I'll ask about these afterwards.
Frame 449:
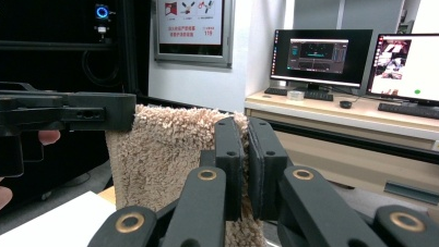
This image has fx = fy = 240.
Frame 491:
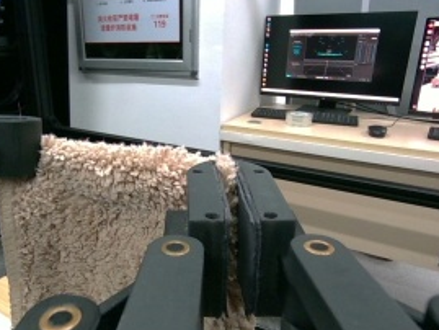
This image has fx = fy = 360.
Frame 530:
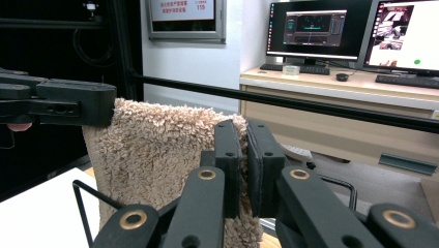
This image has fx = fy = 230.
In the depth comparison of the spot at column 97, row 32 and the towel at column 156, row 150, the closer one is the towel at column 156, row 150.
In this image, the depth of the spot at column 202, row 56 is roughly 4.8 feet.
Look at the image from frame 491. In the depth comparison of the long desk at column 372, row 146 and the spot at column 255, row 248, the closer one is the spot at column 255, row 248.
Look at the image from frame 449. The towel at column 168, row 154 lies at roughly 0.5 feet from the camera.
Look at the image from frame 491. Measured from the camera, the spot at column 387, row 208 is 4.2 feet away.
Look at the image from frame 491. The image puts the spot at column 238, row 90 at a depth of 5.0 feet.
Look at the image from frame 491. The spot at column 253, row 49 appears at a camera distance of 5.2 feet.
